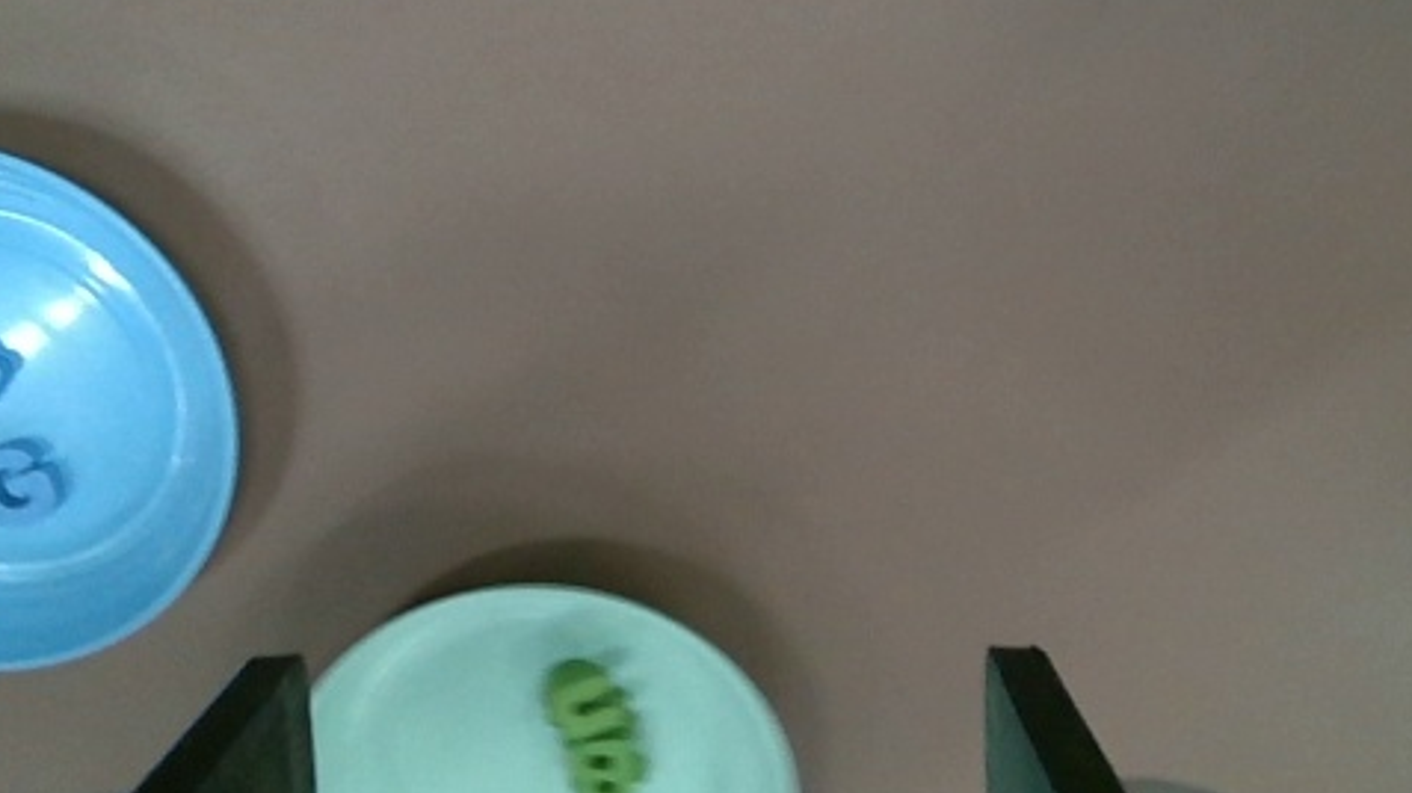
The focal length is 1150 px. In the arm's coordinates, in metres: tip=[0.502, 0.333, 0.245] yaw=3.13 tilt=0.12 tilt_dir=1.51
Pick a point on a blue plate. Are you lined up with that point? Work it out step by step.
Blue plate: at (4, 421)
Where the gripper would land: (692, 246)
Error right in the image ≈ -0.247 m
Error up in the image ≈ -0.057 m
Image right, in the arm's axes = (cos(yaw), sin(yaw)) = (cos(3.13), sin(3.13)) = (-1.000, 0.012)
Image up, in the arm's axes = (-sin(yaw), cos(yaw)) = (-0.012, -1.000)
Move = error right · image right + error up · image up = -0.247 · (-1.000, 0.012) + (-0.057) · (-0.012, -1.000) = (0.248, 0.054) m
Target = tip + move = (0.502, 0.333) + (0.248, 0.054) = (0.750, 0.387) m
Distance to move = √(0.248² + 0.054²) = 0.254 m
Lined up (within 0.02 m)? 0.254 ≥ 0.02, so no
